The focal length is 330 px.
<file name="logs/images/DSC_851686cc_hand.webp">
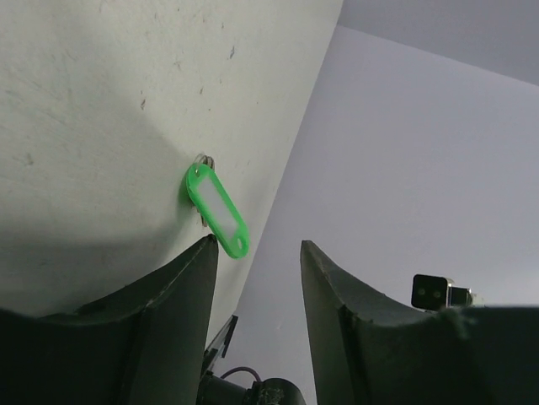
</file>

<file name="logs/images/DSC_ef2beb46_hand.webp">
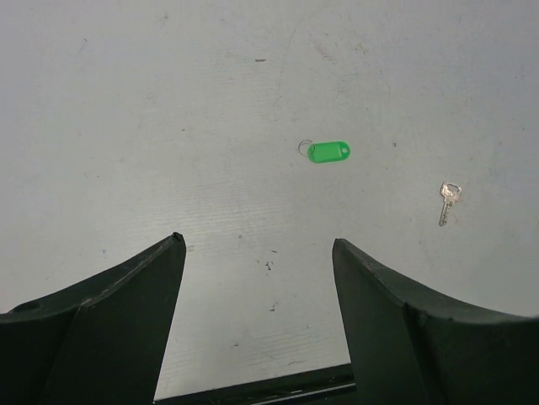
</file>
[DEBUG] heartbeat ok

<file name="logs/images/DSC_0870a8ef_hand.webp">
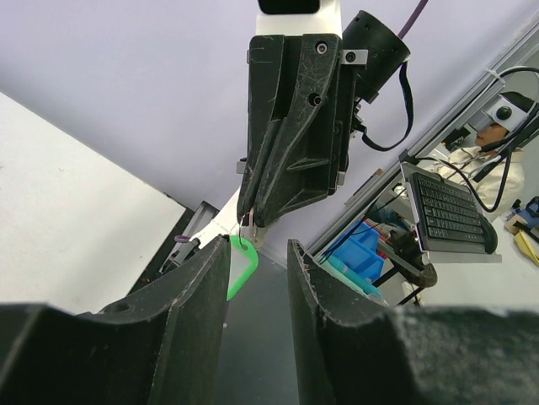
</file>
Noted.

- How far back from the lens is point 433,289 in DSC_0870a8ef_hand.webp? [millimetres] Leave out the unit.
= 2757
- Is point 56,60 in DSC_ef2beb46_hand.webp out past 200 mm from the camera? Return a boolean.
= true
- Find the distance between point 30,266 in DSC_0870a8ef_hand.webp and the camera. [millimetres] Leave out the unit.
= 506
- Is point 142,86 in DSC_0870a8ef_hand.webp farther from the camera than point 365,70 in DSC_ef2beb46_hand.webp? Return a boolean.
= true
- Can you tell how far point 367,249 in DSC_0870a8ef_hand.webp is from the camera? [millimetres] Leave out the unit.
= 1023
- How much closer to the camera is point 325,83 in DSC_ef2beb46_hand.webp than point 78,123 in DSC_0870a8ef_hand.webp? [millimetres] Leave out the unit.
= 374
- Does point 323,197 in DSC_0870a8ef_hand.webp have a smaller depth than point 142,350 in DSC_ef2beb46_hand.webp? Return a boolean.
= false
